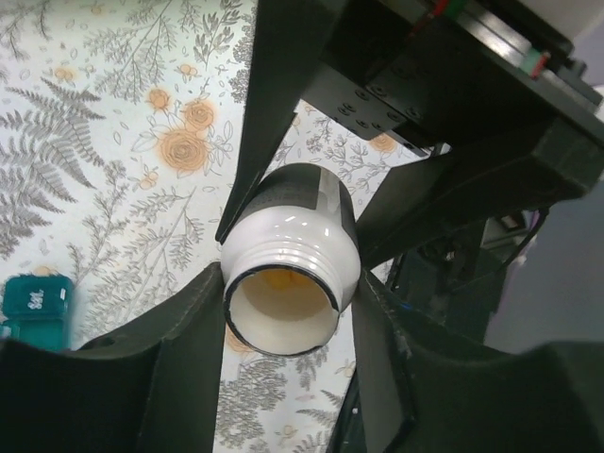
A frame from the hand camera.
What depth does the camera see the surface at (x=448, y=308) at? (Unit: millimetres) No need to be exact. It's roughly 391 mm from the lens.
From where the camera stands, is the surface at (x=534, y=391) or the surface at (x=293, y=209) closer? The surface at (x=534, y=391) is closer to the camera.
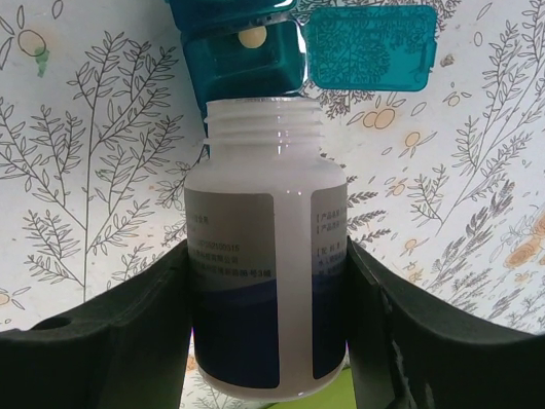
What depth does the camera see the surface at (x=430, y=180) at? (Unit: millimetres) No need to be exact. It's roughly 229 mm from the lens.
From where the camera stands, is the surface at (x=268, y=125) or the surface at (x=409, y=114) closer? The surface at (x=268, y=125) is closer to the camera.
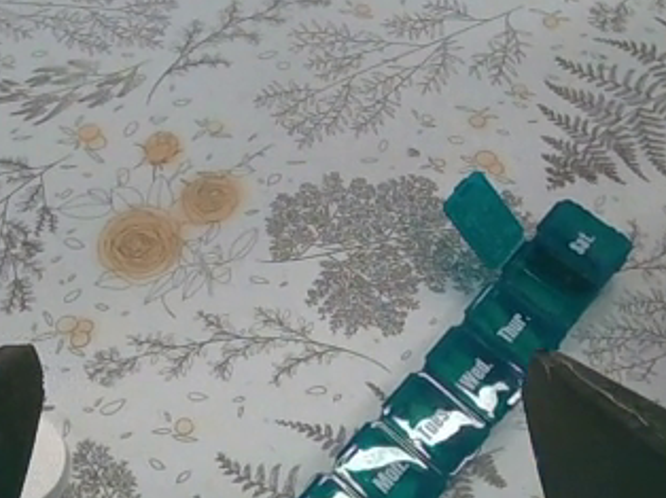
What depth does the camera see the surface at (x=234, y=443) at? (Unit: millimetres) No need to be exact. It's roughly 345 mm from the lens.
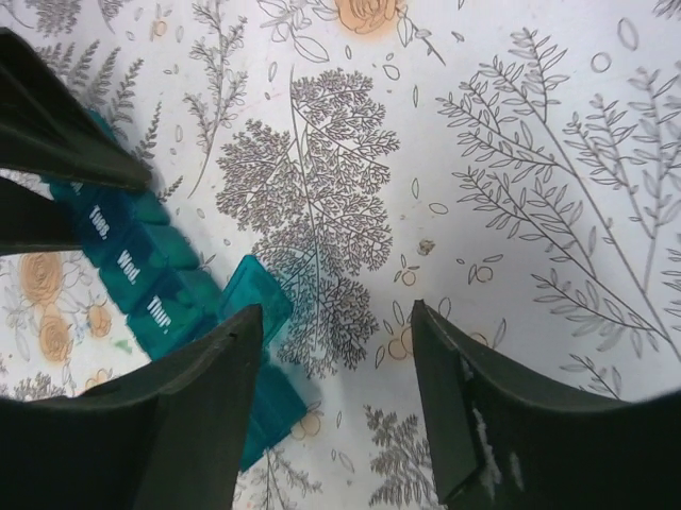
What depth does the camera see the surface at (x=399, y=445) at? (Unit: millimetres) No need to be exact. It's roughly 166 mm from the lens.
